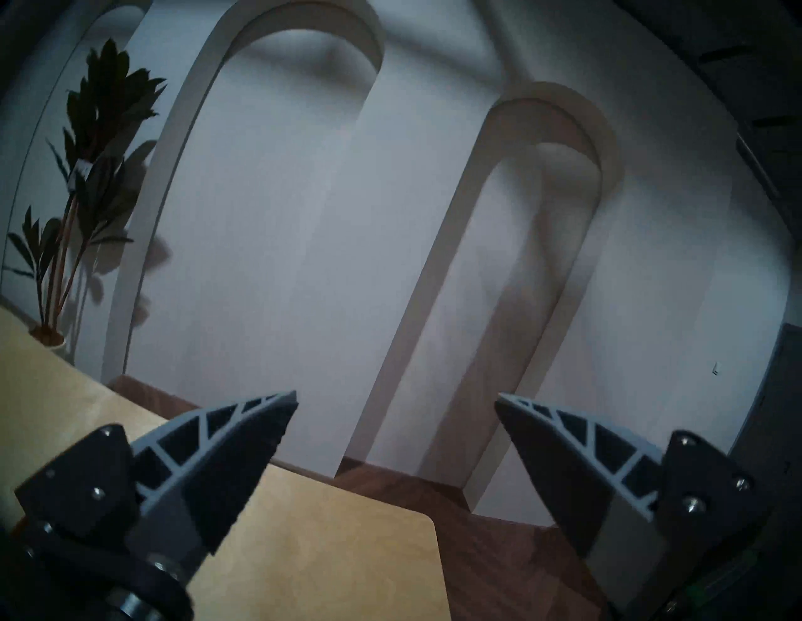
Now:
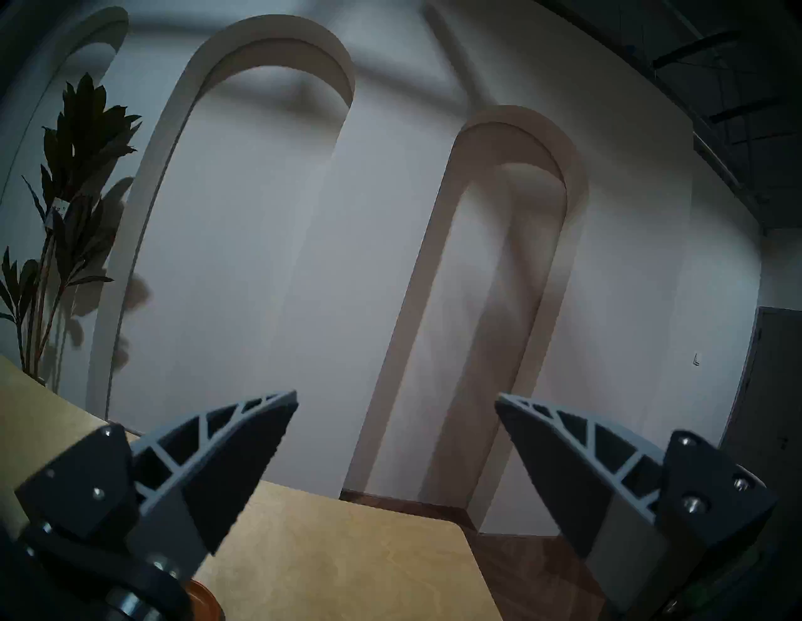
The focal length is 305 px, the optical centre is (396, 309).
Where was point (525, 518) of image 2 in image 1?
[520, 506]
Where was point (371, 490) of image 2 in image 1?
[371, 460]
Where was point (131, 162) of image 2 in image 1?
[154, 126]
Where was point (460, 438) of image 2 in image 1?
[464, 420]
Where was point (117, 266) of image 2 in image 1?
[138, 228]
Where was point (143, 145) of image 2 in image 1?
[166, 109]
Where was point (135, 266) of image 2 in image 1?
[157, 227]
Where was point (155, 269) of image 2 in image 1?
[176, 231]
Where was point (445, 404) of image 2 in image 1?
[451, 386]
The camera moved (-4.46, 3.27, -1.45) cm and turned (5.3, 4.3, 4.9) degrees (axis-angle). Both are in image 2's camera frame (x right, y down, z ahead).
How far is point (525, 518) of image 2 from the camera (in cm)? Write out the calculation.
Match in image 1: (520, 506)
Lens distortion: too large to triangulate
Depth by eye ≈ 154.8 cm
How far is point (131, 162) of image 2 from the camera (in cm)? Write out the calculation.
Match in image 1: (154, 126)
Lens distortion: too large to triangulate
Depth by eye ≈ 110.2 cm
